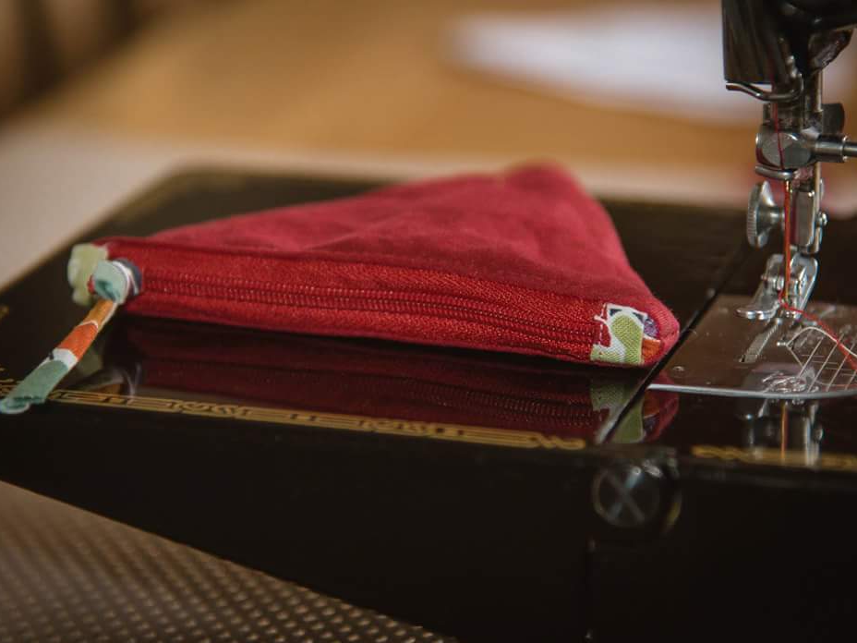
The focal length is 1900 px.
Measured point to point, the red zippered pouch located at (400, 271) and the metal throat plate located at (799, 354) are 0.080 m apart.
Relative to the camera, the red zippered pouch located at (400, 271) sits at a depth of 0.379 m.
In this image, the depth of the zipper pull tab located at (80, 336) is roughly 0.379 m.
The colorful printed fabric tab located at (624, 336) has a depth from the camera of 0.361 m.
In camera coordinates, the spot at (642, 432) has a depth of 0.341 m.
Going straight from the spot at (701, 456) to the spot at (642, 432) covers 0.014 m.
The camera's distance to the metal throat plate located at (799, 354) comes out to 0.366 m.
